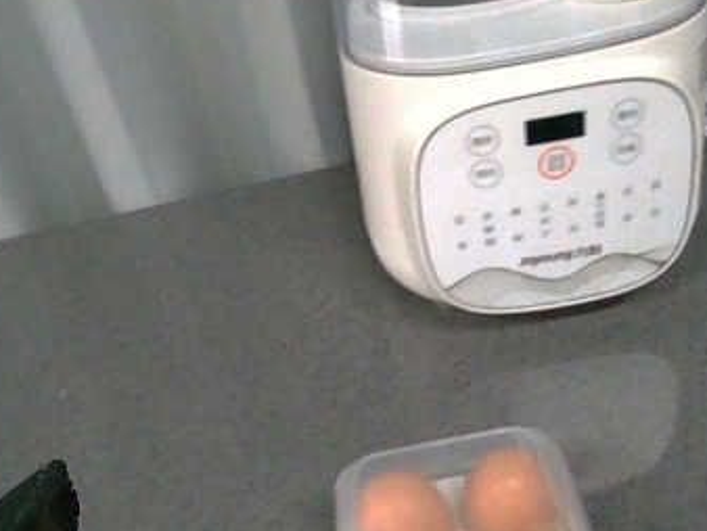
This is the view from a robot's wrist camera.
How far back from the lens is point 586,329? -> 49.4 centimetres
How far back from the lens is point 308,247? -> 62.7 centimetres
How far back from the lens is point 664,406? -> 43.4 centimetres
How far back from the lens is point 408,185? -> 44.4 centimetres
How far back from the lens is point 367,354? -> 50.9 centimetres
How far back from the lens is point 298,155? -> 72.8 centimetres
